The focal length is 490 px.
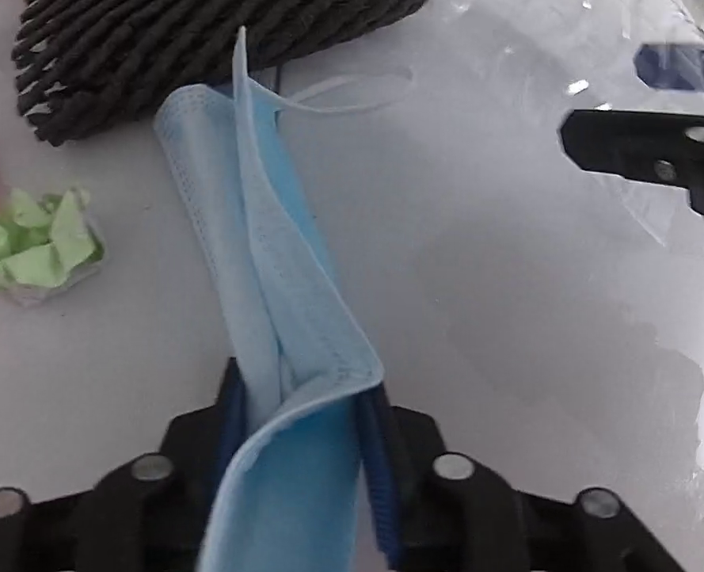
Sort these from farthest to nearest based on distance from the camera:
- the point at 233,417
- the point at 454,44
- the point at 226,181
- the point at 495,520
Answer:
the point at 454,44
the point at 226,181
the point at 233,417
the point at 495,520

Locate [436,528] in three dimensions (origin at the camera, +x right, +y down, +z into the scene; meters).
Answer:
(0.015, 0.040, 0.073)

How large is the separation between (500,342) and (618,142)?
0.218ft

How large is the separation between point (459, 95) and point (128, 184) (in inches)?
4.46

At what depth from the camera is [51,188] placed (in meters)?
0.129

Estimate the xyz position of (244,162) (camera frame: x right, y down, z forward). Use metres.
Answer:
(-0.026, -0.030, 0.115)

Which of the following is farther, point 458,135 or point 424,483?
point 458,135

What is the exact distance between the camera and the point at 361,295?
13.7 cm

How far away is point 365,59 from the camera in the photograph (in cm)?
15.5

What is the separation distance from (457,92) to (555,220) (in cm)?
5.5

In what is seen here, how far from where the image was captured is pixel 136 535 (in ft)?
0.198

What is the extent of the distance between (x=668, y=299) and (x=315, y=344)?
5.34 inches

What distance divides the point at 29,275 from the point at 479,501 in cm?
11.0

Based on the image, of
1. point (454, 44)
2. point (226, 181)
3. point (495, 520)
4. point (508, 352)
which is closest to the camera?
point (495, 520)

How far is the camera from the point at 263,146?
11.9 cm

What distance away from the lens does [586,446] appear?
0.138m

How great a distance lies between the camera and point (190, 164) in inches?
4.82

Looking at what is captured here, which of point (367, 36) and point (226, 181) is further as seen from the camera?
point (367, 36)

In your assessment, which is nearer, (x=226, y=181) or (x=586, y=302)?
(x=226, y=181)

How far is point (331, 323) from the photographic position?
10.7 centimetres

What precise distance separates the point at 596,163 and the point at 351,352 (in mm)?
85

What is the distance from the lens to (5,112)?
0.131 meters

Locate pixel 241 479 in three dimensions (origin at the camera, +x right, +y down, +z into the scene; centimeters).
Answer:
(-1.9, 3.5, 8.1)
